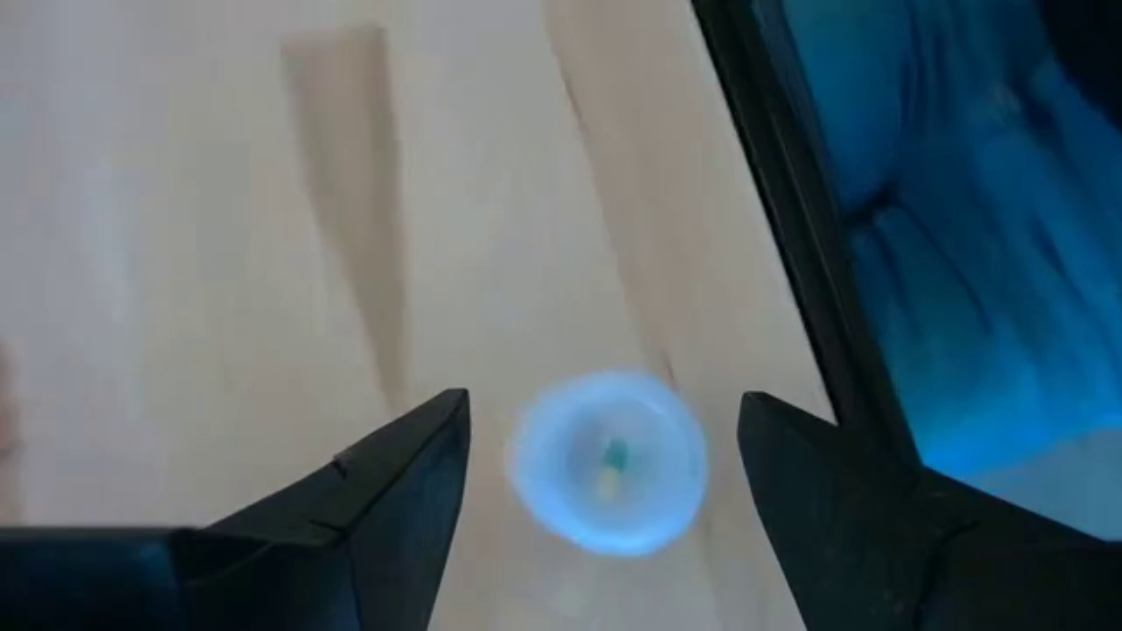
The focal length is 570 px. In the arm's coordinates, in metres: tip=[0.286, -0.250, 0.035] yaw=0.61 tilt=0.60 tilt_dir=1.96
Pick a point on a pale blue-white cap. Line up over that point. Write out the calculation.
Pale blue-white cap: at (607, 465)
Where the gripper would land: (573, 431)
Gap right in the picture ≈ 0.010 m
Gap up in the picture ≈ -0.010 m
Picture right, in the arm's axes = (cos(yaw), sin(yaw)) = (cos(0.61), sin(0.61)) = (0.820, 0.573)
Picture up, in the arm's axes = (-sin(yaw), cos(yaw)) = (-0.573, 0.820)
Move = gap right × picture right + gap up × picture up = 0.010 × (0.820, 0.573) + (-0.010) × (-0.573, 0.820) = (0.014, -0.002) m
New position = tip + move = (0.286, -0.250) + (0.014, -0.002) = (0.300, -0.252) m
Length of the move = √(0.014² + (-0.002)²) = 0.014 m
Lined up already (within 0.02 m)? 0.014 < 0.02, so yes
